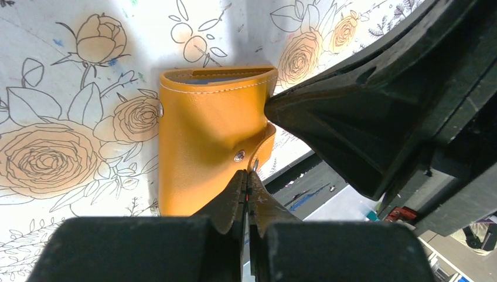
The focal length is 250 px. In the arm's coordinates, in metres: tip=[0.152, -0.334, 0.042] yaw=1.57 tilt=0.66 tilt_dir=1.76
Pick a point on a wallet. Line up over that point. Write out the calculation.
Wallet: pixel (216, 131)
Where the gripper would land: (234, 163)
Offset right in the picture ~ -0.010 m
Offset up in the picture ~ 0.031 m
Picture right, in the arm's axes = (cos(yaw), sin(yaw)) = (cos(1.57), sin(1.57)) = (0.001, 1.000)
Picture up, in the arm's axes = (-sin(yaw), cos(yaw)) = (-1.000, 0.001)
Move = offset right * picture right + offset up * picture up = -0.010 * (0.001, 1.000) + 0.031 * (-1.000, 0.001) = (-0.031, -0.010) m
New position = tip + move = (0.152, -0.334) + (-0.031, -0.010) = (0.121, -0.344) m
Length of the move = sqrt((-0.031)**2 + (-0.010)**2) = 0.033 m
Lined up before moving (within 0.02 m)? 0.033 >= 0.02, so no
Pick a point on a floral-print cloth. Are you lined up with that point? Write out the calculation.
Floral-print cloth: pixel (88, 50)
Where the gripper would land: (234, 163)
Offset right in the picture ~ -0.049 m
Offset up in the picture ~ 0.077 m
Picture right, in the arm's axes = (cos(yaw), sin(yaw)) = (cos(1.57), sin(1.57)) = (0.001, 1.000)
Picture up, in the arm's axes = (-sin(yaw), cos(yaw)) = (-1.000, 0.001)
Move = offset right * picture right + offset up * picture up = -0.049 * (0.001, 1.000) + 0.077 * (-1.000, 0.001) = (-0.077, -0.049) m
New position = tip + move = (0.152, -0.334) + (-0.077, -0.049) = (0.075, -0.383) m
Length of the move = sqrt((-0.077)**2 + (-0.049)**2) = 0.091 m
Lined up (within 0.02 m)? 0.091 >= 0.02, so no
